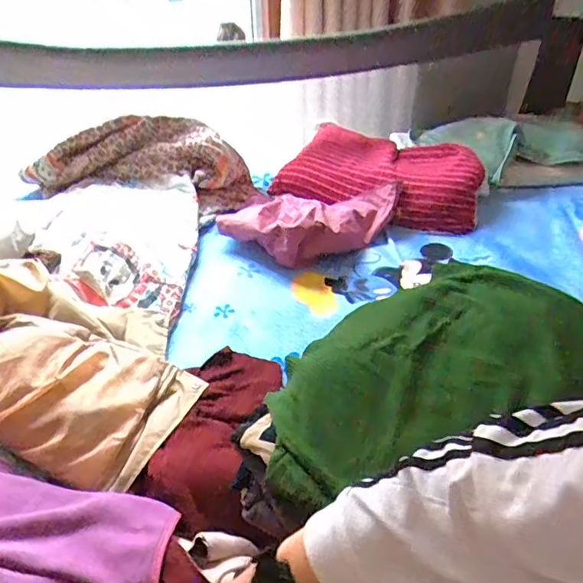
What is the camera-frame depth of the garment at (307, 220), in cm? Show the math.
Edges: (216, 224), (395, 204)
True span across the line of sight ≈ 38.2 cm
Span in pixels = √((395 − 216)² + (224 − 204)²) = 180 px
Focal length ≈ 520 px
Distance from the camera = focal length × true span / span in pixels = 520 × 38.2 / 180 = 110.4 cm
